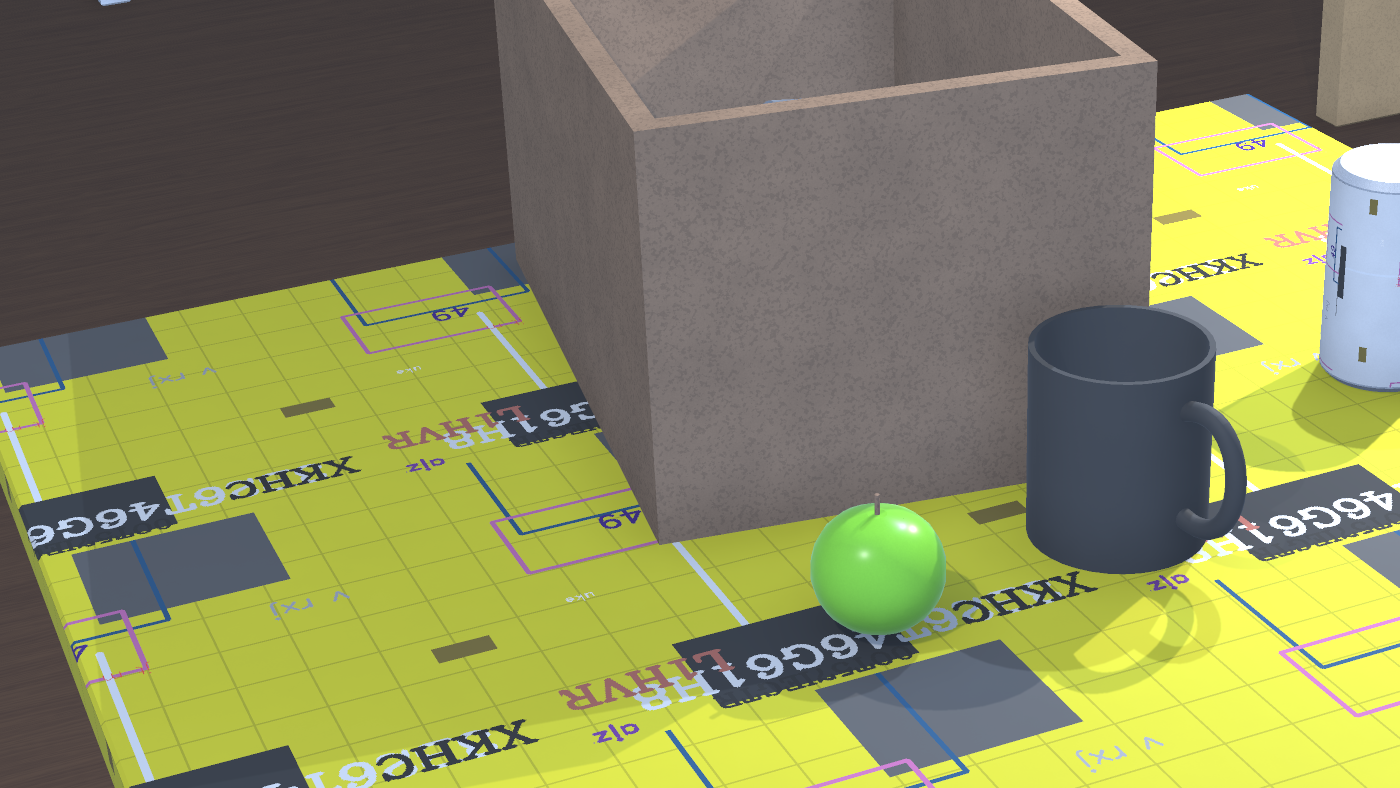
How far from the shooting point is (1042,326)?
4.108ft

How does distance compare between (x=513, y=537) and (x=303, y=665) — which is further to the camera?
(x=513, y=537)

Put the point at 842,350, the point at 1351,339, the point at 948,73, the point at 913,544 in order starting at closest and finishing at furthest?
the point at 913,544 → the point at 842,350 → the point at 1351,339 → the point at 948,73

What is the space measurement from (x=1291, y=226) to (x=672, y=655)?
0.607 m

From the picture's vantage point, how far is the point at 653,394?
1246 millimetres

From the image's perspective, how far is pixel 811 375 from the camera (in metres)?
1.264

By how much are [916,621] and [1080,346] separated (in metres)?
0.182

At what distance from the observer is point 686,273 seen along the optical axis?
1.223m

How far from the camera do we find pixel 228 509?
133.7 centimetres

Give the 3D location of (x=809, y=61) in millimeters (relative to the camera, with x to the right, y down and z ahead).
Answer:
(68, -206, 1593)

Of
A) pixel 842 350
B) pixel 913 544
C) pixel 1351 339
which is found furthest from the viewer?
pixel 1351 339

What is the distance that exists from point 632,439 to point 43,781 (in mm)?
1279

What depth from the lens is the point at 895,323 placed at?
1.263 m

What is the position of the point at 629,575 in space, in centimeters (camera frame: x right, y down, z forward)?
(-3.5, 8.9, 125.8)

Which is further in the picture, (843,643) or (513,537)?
(513,537)

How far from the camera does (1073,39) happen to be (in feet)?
4.281

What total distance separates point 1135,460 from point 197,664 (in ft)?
1.479

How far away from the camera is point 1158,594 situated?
121.9cm

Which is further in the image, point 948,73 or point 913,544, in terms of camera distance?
point 948,73

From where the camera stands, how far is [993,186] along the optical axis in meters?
1.245

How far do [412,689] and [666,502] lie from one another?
0.564 ft

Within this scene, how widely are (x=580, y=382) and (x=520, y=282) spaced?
6.22 inches

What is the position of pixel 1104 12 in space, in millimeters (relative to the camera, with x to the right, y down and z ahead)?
(672, -634, 4264)
